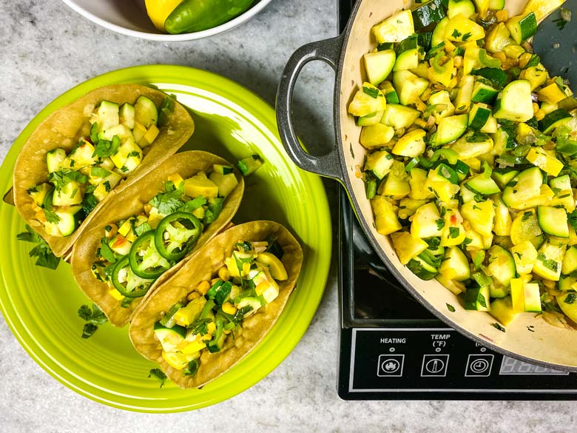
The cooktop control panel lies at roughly 57.1 cm from the camera.
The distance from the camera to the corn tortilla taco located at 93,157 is 54.8 cm.
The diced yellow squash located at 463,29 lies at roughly 50.8 cm from the camera.
